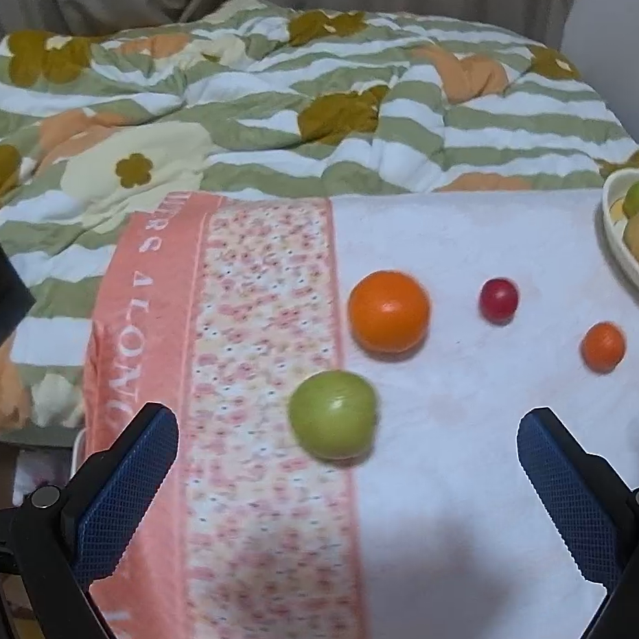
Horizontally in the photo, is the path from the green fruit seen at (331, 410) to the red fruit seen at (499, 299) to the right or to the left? right
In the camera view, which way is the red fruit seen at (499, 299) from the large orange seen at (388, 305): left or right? right
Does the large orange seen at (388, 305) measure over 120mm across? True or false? false
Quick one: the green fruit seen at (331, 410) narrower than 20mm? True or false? false
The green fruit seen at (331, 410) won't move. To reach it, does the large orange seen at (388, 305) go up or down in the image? down
